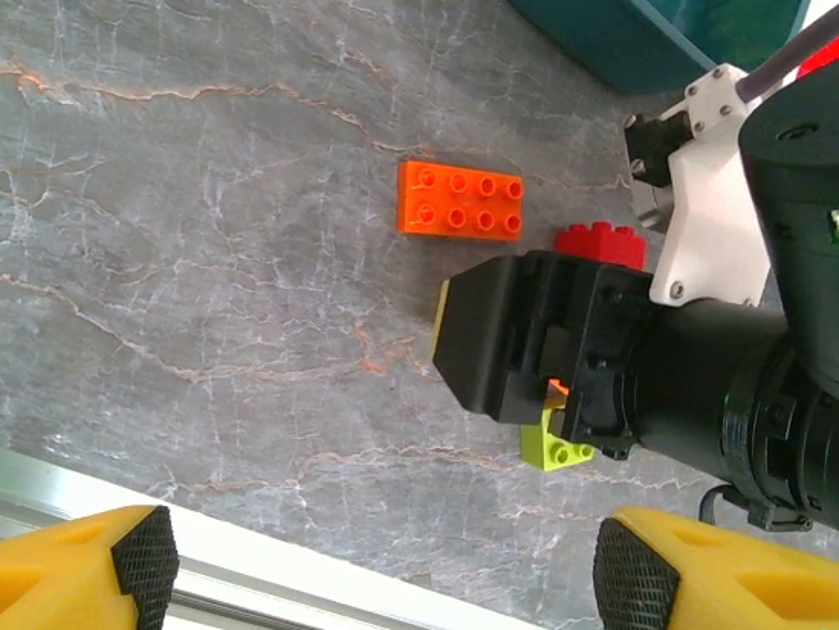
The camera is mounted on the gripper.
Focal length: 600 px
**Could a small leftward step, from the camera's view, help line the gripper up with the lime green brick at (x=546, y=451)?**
No.

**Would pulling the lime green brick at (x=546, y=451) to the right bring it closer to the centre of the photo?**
No.

